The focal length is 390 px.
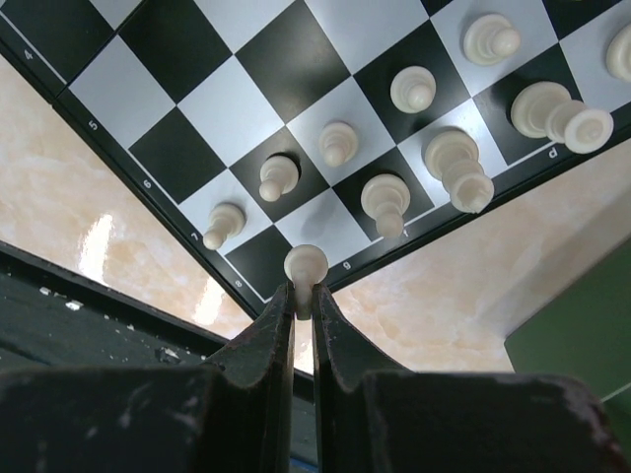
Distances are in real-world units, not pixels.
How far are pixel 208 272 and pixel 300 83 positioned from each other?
101 millimetres

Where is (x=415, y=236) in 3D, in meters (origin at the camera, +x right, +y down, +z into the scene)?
(0.044, -0.002, 0.170)

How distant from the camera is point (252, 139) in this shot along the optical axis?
156mm

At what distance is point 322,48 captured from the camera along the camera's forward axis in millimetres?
138

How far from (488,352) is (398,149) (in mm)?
136

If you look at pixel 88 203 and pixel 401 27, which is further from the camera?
pixel 88 203

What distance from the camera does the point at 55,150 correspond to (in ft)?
0.61

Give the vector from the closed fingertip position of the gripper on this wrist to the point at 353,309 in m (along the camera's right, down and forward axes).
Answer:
(0.025, 0.019, 0.065)

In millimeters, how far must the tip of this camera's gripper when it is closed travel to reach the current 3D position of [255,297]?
55

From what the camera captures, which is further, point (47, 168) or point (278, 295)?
point (47, 168)

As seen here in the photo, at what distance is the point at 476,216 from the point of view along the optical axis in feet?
0.54

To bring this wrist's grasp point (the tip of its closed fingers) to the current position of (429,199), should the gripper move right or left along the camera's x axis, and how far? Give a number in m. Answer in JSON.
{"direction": "right", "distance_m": 0.051}

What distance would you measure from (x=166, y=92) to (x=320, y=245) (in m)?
0.09

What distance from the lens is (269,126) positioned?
0.503ft

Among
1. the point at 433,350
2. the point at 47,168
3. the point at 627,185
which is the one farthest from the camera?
the point at 433,350

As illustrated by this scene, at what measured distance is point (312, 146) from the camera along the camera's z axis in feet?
0.51

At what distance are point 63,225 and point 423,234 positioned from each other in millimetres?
188

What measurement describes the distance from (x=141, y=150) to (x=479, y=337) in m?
0.20

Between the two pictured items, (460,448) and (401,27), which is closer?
(460,448)

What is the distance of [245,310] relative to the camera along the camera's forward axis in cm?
20.2

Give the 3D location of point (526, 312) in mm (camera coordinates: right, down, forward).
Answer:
(112, 39, 202)

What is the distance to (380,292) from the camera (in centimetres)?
20.6

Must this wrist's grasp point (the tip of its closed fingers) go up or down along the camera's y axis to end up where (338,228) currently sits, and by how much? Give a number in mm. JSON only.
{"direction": "up", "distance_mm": 25}

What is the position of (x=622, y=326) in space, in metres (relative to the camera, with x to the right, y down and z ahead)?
(0.125, 0.035, 0.156)

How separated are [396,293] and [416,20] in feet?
0.42

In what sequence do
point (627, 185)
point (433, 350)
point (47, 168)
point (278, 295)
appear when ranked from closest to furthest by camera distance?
1. point (278, 295)
2. point (627, 185)
3. point (47, 168)
4. point (433, 350)

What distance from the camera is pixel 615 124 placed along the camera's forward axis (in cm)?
14.0
